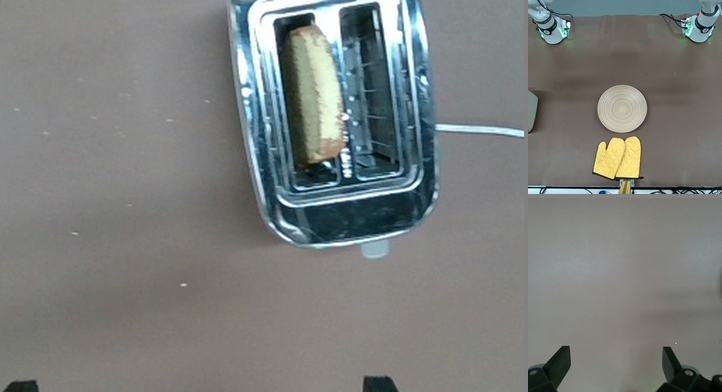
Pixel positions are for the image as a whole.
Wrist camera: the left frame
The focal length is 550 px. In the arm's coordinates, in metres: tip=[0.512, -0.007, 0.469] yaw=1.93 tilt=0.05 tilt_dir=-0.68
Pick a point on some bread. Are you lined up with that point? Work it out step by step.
Bread: pixel (315, 95)
Going straight down, the gripper lands at: (244, 183)
Offset right in the picture ~ 0.059 m
Offset up in the picture ~ 0.093 m
Picture right, in the arm's axes = (cos(yaw), sin(yaw)) = (cos(1.93), sin(1.93)) = (-0.352, 0.936)
Picture up, in the arm's axes = (-sin(yaw), cos(yaw)) = (-0.936, -0.352)
Move = offset right * picture right + offset up * picture up = 0.059 * (-0.352, 0.936) + 0.093 * (-0.936, -0.352) = (-0.108, 0.022) m
New position = tip + move = (0.512, -0.007) + (-0.108, 0.022) = (0.404, 0.015) m
Distance to move = sqrt((-0.108)**2 + 0.022**2) = 0.110 m
Lined up (within 0.02 m)? 0.110 >= 0.02, so no
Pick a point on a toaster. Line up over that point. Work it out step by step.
Toaster: pixel (405, 130)
Going straight down, the gripper lands at: (244, 183)
Offset right in the picture ~ 0.138 m
Offset up in the picture ~ 0.065 m
Picture right, in the arm's axes = (cos(yaw), sin(yaw)) = (cos(1.93), sin(1.93)) = (-0.352, 0.936)
Picture up, in the arm's axes = (-sin(yaw), cos(yaw)) = (-0.936, -0.352)
Move = offset right * picture right + offset up * picture up = 0.138 * (-0.352, 0.936) + 0.065 * (-0.936, -0.352) = (-0.109, 0.106) m
New position = tip + move = (0.512, -0.007) + (-0.109, 0.106) = (0.403, 0.099) m
Distance to move = sqrt((-0.109)**2 + 0.106**2) = 0.152 m
Lined up already (within 0.02 m)? 0.152 >= 0.02, so no
